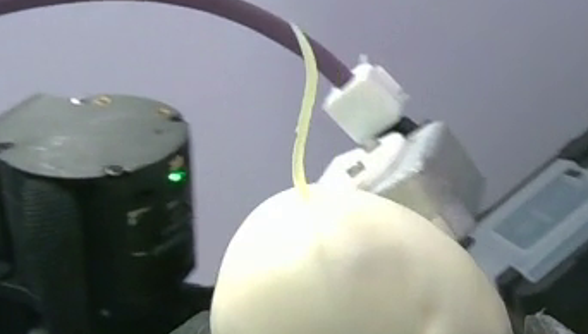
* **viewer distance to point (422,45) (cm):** 75.2
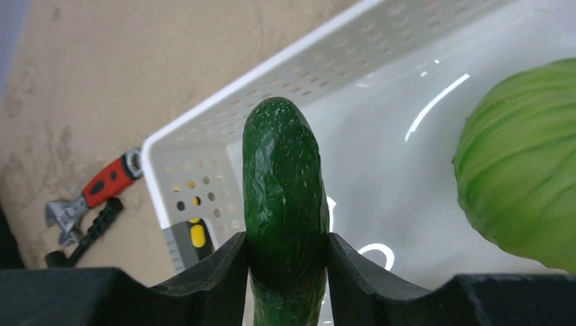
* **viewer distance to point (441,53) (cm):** 19.0
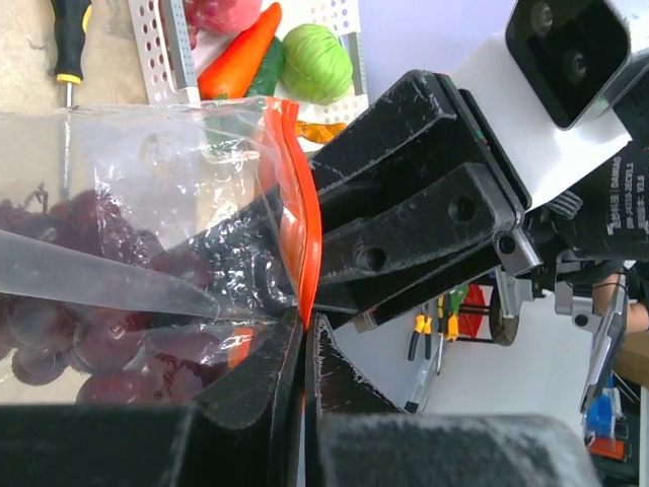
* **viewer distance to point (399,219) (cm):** 14.3
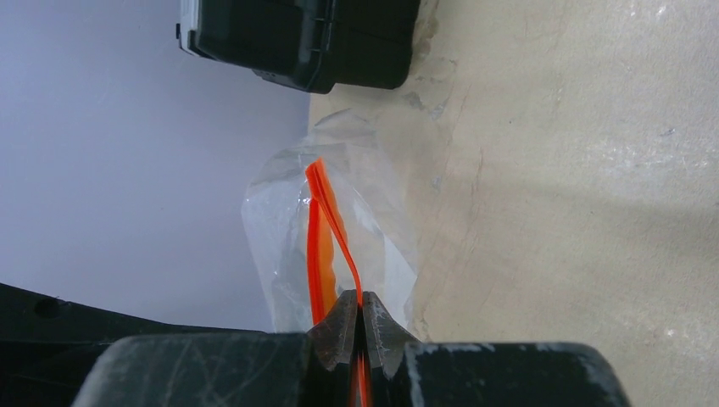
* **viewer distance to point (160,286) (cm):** 60.4
